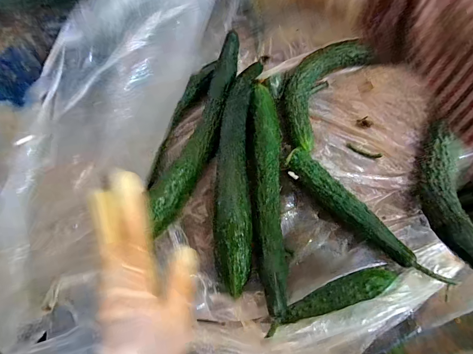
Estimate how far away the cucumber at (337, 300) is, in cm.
29.5
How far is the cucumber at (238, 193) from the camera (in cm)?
35.1
